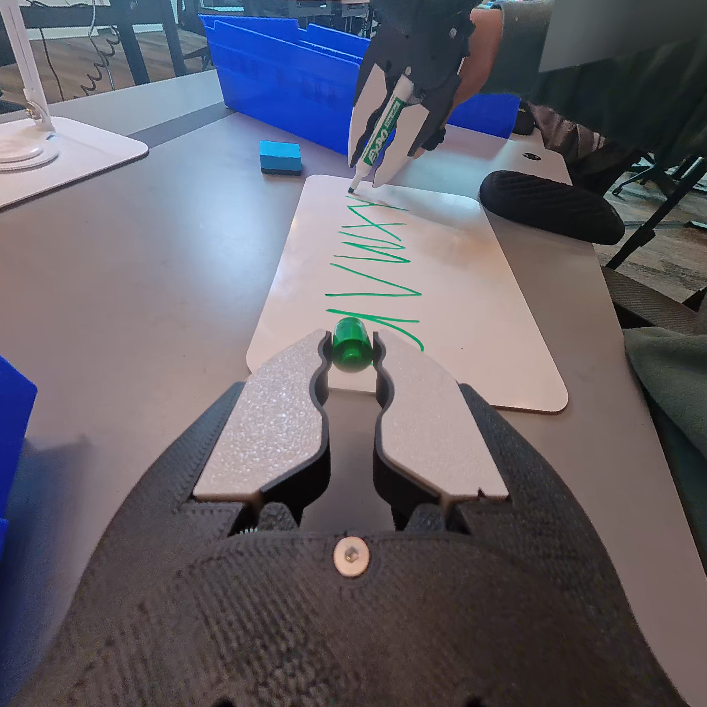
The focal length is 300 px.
Looking from the camera, how much further away is the spot at <248, 145> than the spot at <613, 347>? Answer: 16.3 cm
Looking from the camera, how much further away is the spot at <657, 99> than the spot at <186, 380>? Answer: 9.9 cm
Looking from the camera, how much further away is the spot at <599, 326> than the spot at <43, 470>? Answer: 12.6 cm
Give the depth of the spot at <514, 373> relative to the camera. Answer: 22.1 cm
Not the pixel distance, the real one: how far is the spot at <599, 326> from the spot at <248, 145>? Answer: 48.4 cm
Tell me how far it is between the spot at <514, 373> and the spot at <43, 470>. Answer: 28.6 cm
